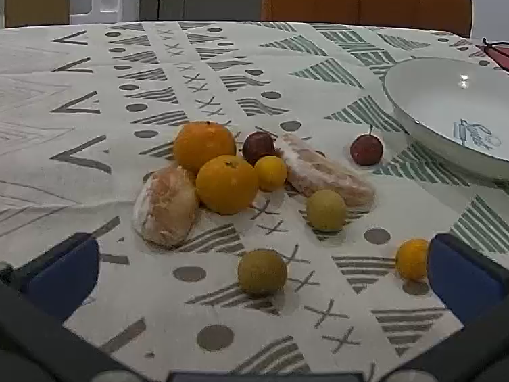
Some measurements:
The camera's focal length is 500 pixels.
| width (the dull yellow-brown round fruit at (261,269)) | 1.0 inches |
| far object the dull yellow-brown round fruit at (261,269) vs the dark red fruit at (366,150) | the dark red fruit |
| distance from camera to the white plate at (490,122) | 18.6 inches |
